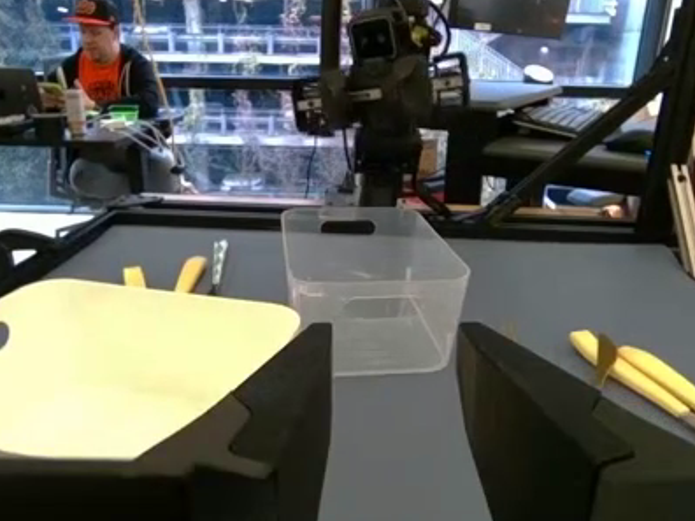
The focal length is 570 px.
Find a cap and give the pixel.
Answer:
(92,9)

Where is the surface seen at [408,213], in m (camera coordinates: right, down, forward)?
(0.061, -0.048, 0.577)

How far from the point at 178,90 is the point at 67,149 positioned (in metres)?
1.454

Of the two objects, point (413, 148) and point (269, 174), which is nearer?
point (413, 148)

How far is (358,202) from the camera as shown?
29.84 inches

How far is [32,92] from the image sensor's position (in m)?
2.138

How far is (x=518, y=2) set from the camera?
115.5 cm

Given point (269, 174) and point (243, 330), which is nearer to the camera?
point (243, 330)

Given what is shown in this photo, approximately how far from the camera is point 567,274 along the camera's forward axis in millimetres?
648

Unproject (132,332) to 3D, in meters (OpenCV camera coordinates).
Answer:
(-0.148, 0.049, 0.390)

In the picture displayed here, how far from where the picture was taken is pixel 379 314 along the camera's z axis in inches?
16.47

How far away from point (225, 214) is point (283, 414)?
0.731 metres

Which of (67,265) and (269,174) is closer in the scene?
(67,265)

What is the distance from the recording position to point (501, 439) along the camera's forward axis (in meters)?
0.085

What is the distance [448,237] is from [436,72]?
0.824ft

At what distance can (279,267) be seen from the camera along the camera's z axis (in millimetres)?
638

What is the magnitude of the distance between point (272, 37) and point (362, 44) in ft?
9.977

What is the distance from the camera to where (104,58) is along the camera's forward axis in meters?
2.272
